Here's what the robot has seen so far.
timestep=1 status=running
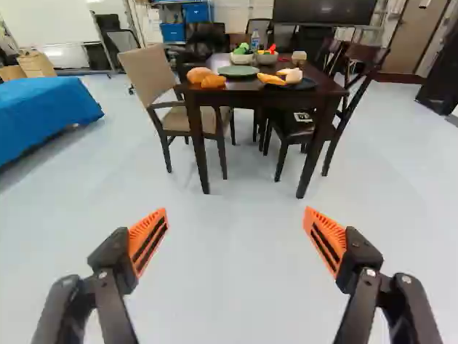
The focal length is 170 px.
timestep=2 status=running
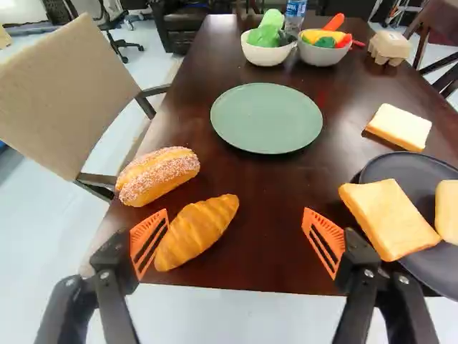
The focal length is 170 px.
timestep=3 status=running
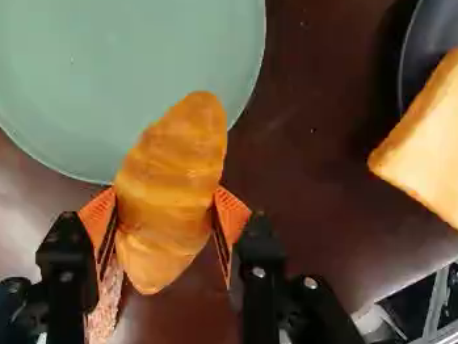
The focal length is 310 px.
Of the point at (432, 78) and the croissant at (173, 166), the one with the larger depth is the point at (432, 78).
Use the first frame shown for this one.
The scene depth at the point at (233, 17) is 386.3 cm.
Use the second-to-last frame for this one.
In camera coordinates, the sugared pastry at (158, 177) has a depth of 25.7 cm.
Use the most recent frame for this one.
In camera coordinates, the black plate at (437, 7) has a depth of 25.7 cm.
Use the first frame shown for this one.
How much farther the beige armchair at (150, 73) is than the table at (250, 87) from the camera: 28.1 cm.
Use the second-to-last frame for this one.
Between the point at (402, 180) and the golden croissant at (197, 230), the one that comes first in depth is the golden croissant at (197, 230).
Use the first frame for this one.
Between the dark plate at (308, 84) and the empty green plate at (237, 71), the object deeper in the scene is the empty green plate.
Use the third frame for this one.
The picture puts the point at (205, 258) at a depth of 32.1 cm.
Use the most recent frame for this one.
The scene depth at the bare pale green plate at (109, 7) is 23.4 cm.
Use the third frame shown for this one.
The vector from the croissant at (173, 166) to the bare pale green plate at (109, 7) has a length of 16.2 cm.
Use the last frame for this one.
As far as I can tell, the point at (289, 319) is 12.6 cm from the camera.
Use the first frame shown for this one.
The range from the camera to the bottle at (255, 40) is 127.7 cm.
